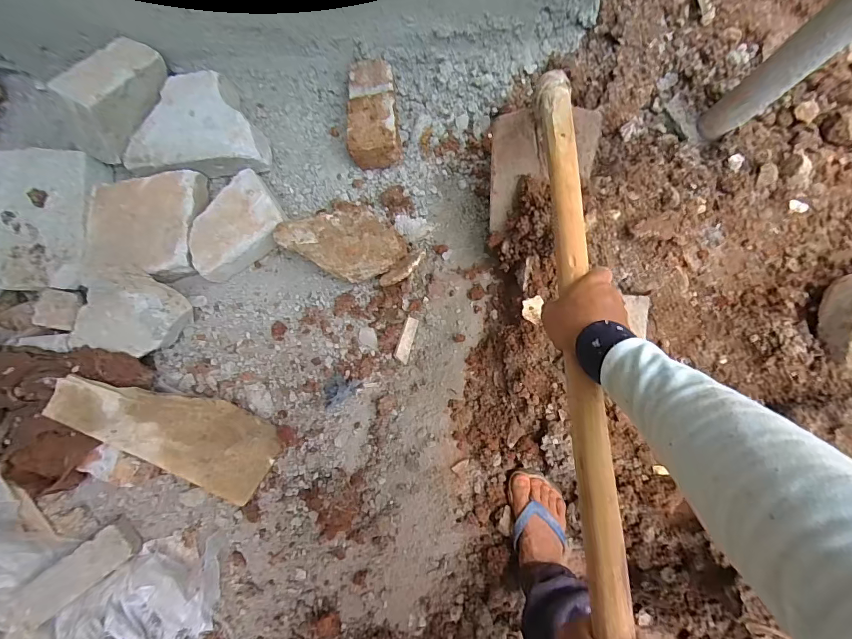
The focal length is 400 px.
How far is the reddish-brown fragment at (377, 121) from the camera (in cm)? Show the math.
Opposite edges: (363, 60), (377, 169)
Real span ~ 22.7 cm
Span in the image = sqrt((377 - 363)**2 + (169 - 60)**2) = 110 px
Depth = focal length * real span / span in the image = 400 * 22.7 / 110 = 82.5 cm
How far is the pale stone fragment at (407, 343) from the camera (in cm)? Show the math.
Opposite edges: (414, 317), (399, 362)
Real span ~ 9.4 cm
Span in the image = sqrt((414 - 399)**2 + (362 - 317)**2) = 47 px
Depth = focal length * real span / span in the image = 400 * 9.4 / 47 = 80.0 cm
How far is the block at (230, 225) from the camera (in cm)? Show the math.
Opposite edges: (191, 263), (274, 197)
Real span ~ 21.5 cm
Span in the image = sqrt((274 - 191)**2 + (263 - 197)**2) = 106 px
Depth = focal length * real span / span in the image = 400 * 21.5 / 106 = 81.1 cm
